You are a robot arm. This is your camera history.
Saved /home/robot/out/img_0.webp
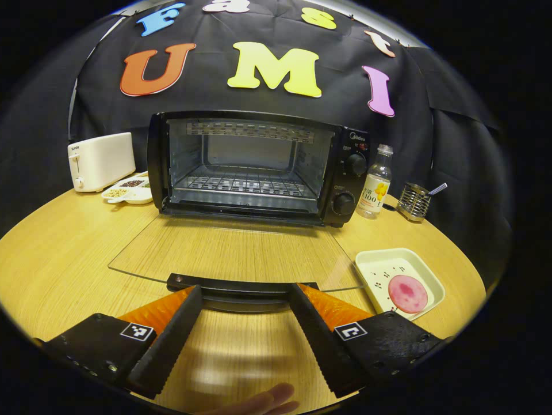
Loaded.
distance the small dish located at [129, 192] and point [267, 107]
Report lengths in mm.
Around 495 mm, point to point.

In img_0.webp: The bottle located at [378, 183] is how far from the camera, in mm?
Around 350 mm.

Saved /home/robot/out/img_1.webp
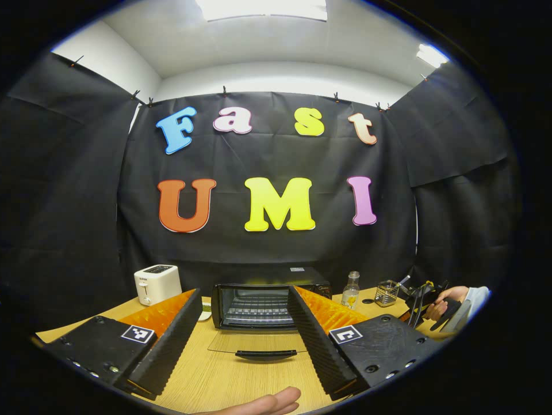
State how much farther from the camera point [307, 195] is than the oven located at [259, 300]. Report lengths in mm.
Around 286 mm deeper.

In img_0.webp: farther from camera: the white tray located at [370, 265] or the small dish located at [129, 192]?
The small dish is more distant.

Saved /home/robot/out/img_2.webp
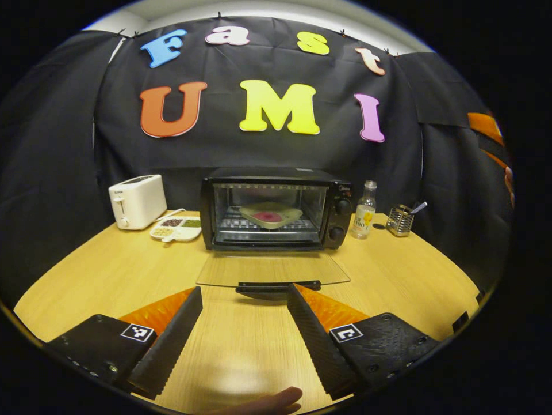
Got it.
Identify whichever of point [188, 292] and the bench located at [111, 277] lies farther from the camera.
Farther: the bench located at [111, 277]

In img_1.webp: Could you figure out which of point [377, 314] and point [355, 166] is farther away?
Point [355, 166] is more distant.

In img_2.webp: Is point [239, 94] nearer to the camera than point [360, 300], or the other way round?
Pretty sure it's point [360, 300].

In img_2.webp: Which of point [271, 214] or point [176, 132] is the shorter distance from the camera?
Point [271, 214] is nearer the lens.

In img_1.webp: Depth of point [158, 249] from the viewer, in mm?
It's about 735 mm away.

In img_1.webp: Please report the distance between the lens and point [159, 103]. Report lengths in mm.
Depth: 865 mm.

